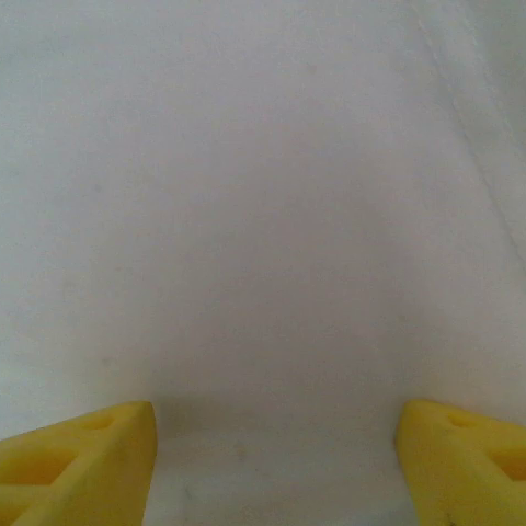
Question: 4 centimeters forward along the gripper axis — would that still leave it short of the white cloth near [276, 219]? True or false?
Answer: false

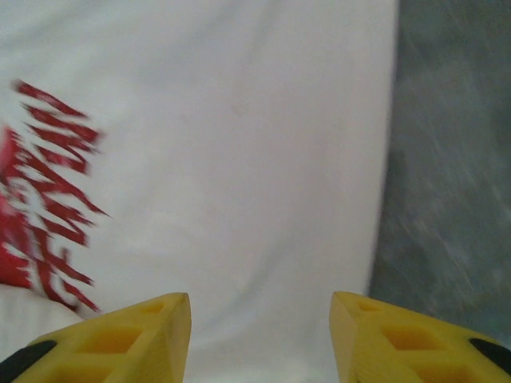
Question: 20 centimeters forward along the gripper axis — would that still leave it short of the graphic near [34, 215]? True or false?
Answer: false

